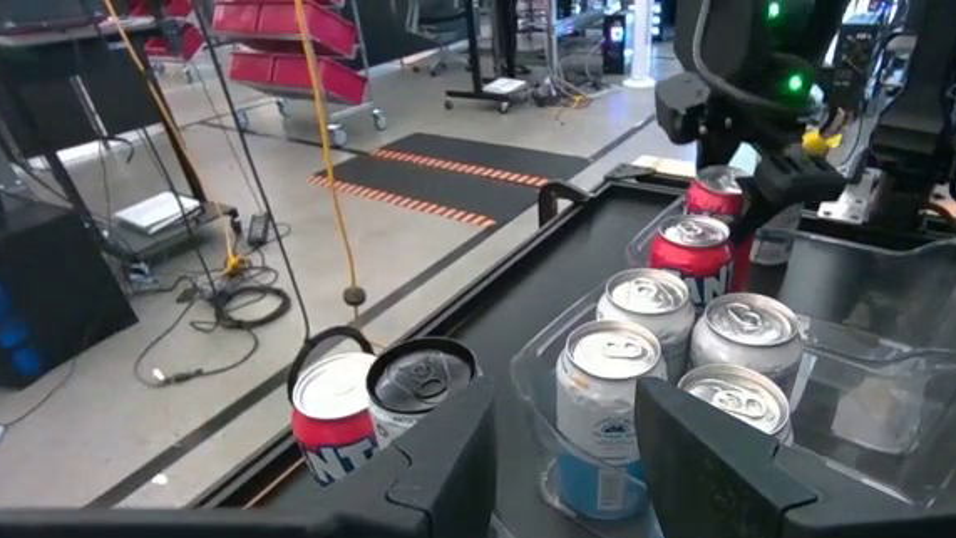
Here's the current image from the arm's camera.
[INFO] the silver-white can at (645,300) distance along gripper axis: 239 mm
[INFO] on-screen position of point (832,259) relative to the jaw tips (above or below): above
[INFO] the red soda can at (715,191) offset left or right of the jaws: 148 mm to the right
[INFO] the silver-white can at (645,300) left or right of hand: right
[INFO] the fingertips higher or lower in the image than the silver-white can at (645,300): lower
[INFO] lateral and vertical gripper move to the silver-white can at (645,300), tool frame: 68 mm to the right, 62 mm down
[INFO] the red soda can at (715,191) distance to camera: 454 mm
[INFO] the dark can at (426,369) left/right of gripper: left
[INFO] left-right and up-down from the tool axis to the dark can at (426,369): 60 mm to the left, 65 mm down
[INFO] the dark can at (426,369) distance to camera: 268 mm
